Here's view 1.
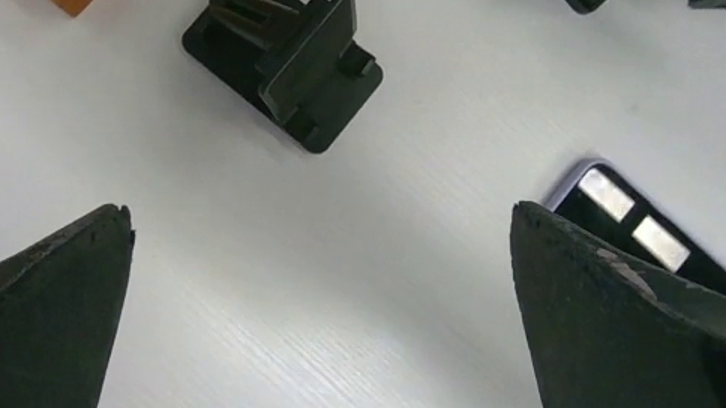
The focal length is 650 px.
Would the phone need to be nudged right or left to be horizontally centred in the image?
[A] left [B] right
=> A
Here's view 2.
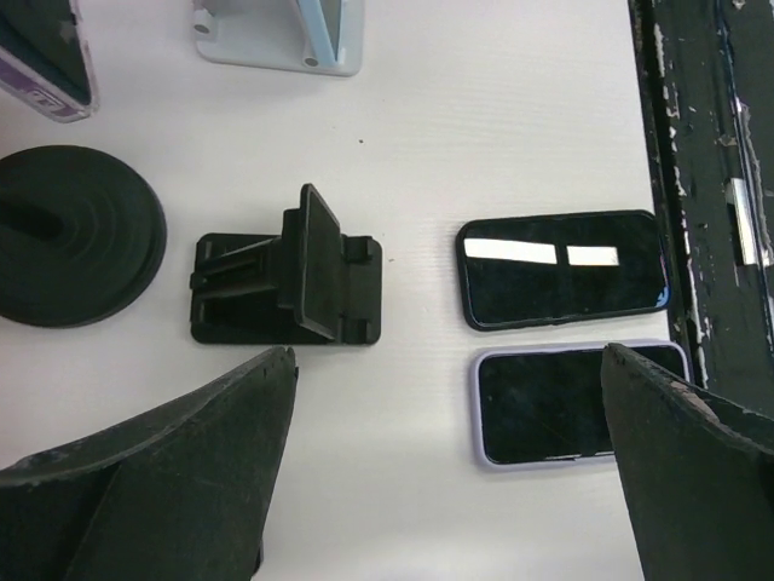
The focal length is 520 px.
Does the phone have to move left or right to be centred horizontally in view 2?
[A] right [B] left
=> B
